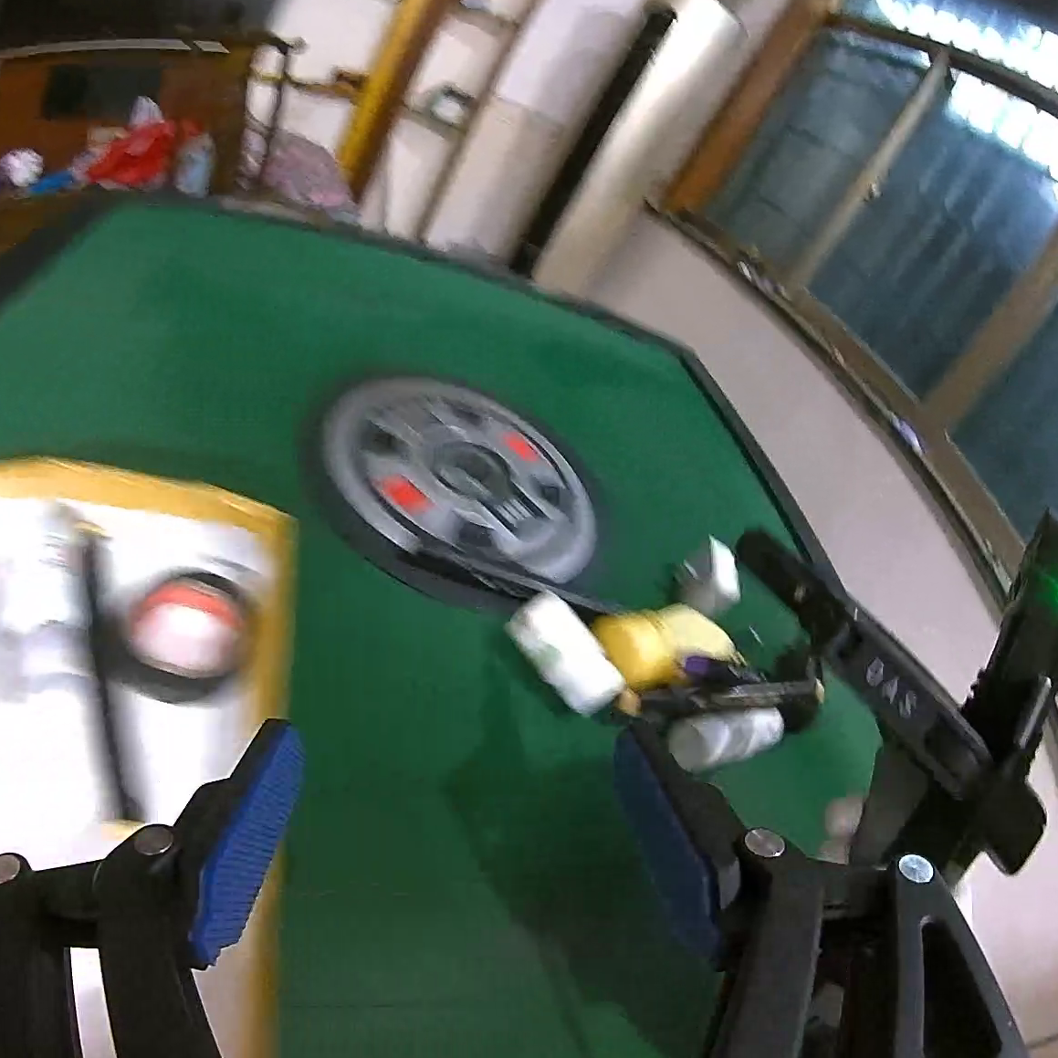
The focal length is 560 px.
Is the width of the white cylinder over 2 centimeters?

Yes

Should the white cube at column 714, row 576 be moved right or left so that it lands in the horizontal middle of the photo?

Left

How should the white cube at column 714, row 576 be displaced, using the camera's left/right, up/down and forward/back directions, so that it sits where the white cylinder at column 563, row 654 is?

Left by 12 centimeters, down by 4 centimeters and back by 8 centimeters

